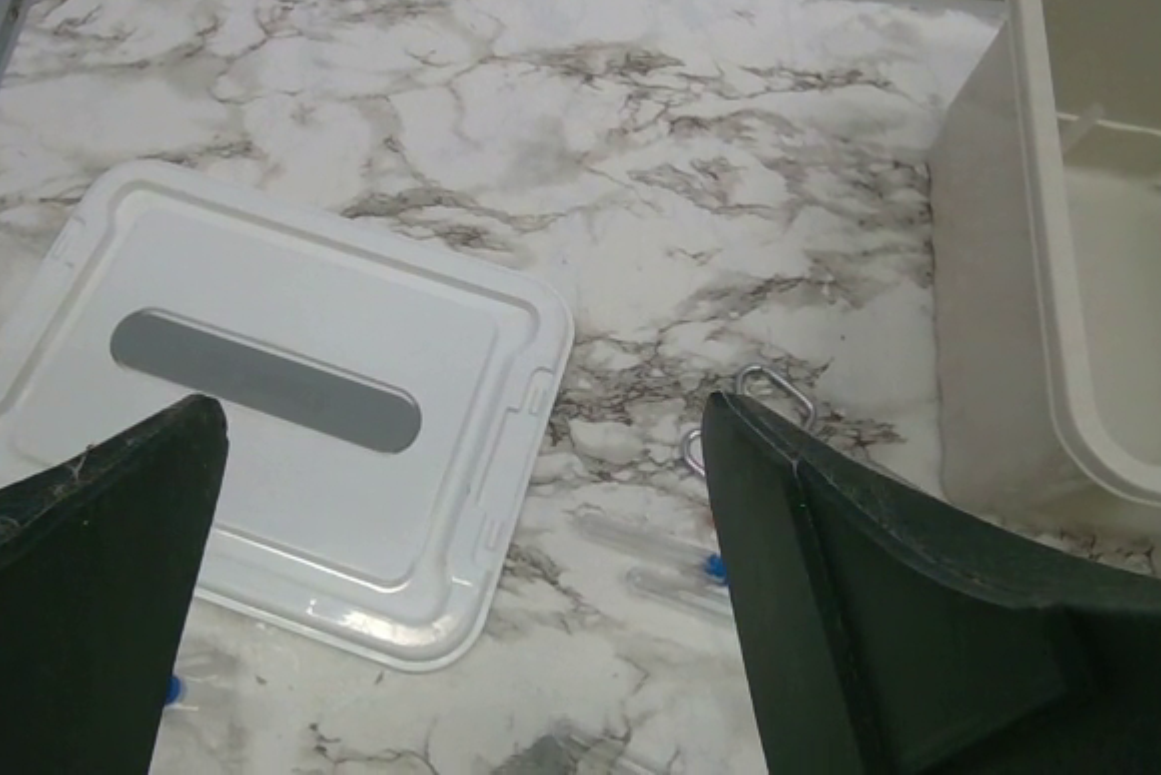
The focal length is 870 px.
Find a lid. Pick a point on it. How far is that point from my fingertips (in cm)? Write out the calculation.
Where the fingertips would meet: pixel (467, 415), depth ~ 14.9 cm
Lid: pixel (375, 345), depth ~ 46.5 cm
Forward = object depth - fingertip depth = 46.5 - 14.9 = 31.6 cm
Right of the fingertips ~ -6.5 cm
Down from the fingertips ~ 0.3 cm
Straight-line distance = sqrt(forward**2 + right**2 + down**2) = sqrt(31.6**2 + (-6.5)**2 + 0.3**2) = 32.3 cm
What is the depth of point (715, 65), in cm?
58.2
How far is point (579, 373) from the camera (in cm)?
47.9
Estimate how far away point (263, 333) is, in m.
0.463
